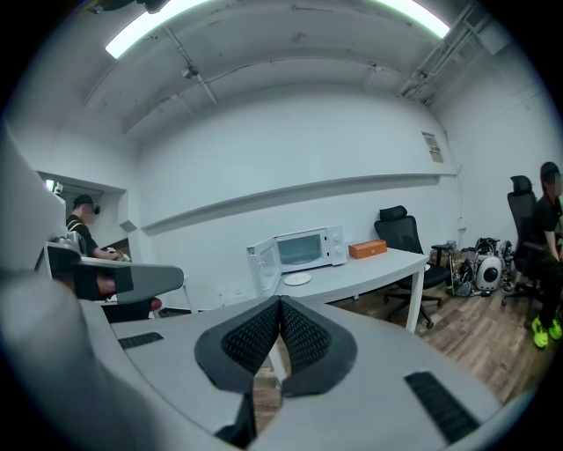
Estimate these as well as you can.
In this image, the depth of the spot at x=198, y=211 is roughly 159.2 cm.
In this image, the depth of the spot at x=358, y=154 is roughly 135.7 cm.
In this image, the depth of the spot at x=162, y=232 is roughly 166.4 cm.
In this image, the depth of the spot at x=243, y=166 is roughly 143.5 cm.
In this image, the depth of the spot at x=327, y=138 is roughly 137.9 cm.
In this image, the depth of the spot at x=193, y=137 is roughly 147.8 cm.
